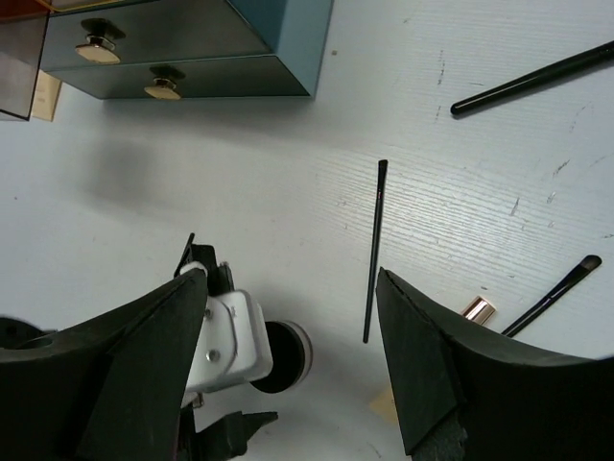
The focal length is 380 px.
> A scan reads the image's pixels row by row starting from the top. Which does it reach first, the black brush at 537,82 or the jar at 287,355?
the black brush
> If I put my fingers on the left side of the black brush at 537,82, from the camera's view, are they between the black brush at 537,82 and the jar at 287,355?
yes
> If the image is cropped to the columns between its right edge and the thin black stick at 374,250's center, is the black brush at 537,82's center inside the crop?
yes
